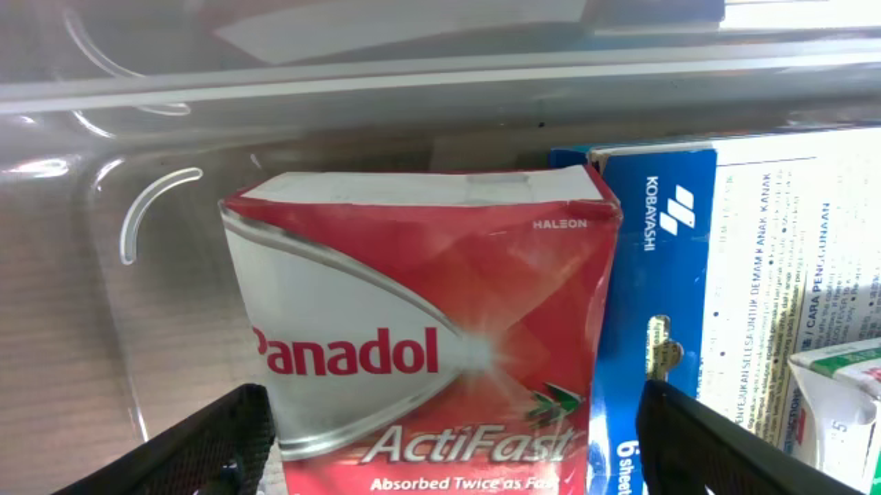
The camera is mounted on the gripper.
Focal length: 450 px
the red Panadol ActiFast packet side-to-side offset from the fingertips: left by 0.002 m
the red Panadol ActiFast packet vert. offset from the tool axis, wrist cam: up by 0.038 m
